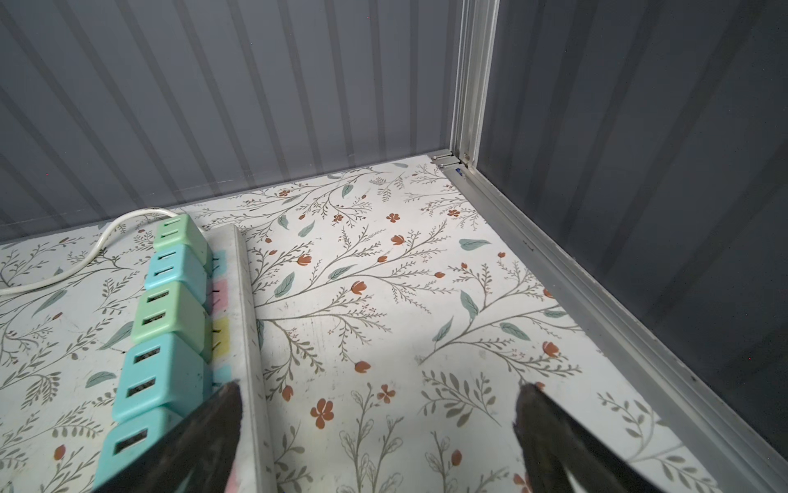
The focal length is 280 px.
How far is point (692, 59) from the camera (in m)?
0.192
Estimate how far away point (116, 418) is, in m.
0.130
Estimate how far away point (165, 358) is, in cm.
14.7
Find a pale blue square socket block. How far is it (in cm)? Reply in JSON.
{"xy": [165, 374], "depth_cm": 14.2}
